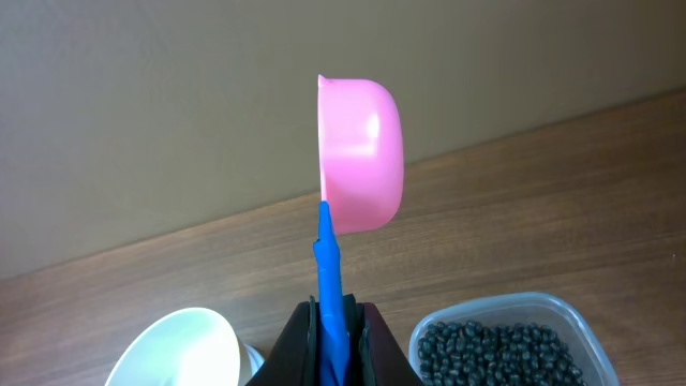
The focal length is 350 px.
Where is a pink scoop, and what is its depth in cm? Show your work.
Pixel: (360, 133)
Edges: (357, 80), (364, 230)
Size in the image = sqrt((364 - 357)^2 + (230 - 80)^2) = 150 px
Actual size: about 6.0 cm
Depth = focal length * actual size / size in the image = 350 * 6.0 / 150 = 14.0 cm
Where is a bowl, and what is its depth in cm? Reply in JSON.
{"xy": [527, 307], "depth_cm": 33.7}
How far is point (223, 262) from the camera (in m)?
0.585
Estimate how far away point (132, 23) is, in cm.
41.3
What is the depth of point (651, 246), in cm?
39.5
